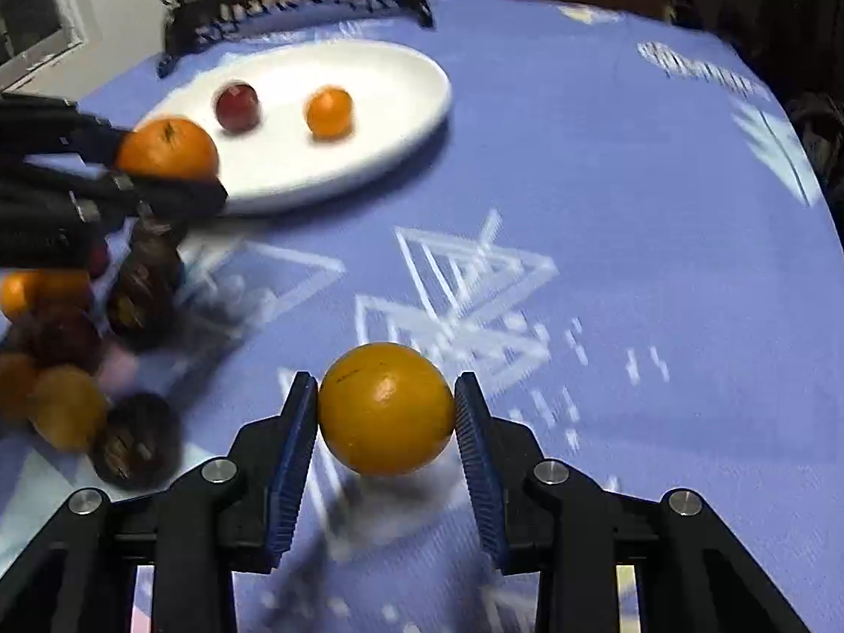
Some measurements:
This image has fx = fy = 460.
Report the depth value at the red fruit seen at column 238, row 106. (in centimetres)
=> 33 cm
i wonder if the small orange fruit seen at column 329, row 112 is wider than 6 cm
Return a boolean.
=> False
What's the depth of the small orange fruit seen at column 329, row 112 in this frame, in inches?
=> 12 in
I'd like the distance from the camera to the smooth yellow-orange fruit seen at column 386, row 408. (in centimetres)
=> 10 cm
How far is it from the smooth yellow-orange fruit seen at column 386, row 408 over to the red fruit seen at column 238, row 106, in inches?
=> 12 in
